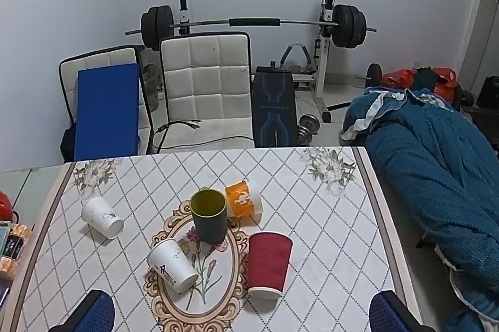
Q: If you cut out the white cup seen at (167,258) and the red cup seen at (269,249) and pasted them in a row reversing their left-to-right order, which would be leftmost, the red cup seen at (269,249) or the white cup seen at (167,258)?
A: The red cup
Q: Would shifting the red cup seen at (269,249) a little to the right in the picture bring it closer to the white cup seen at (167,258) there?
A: No
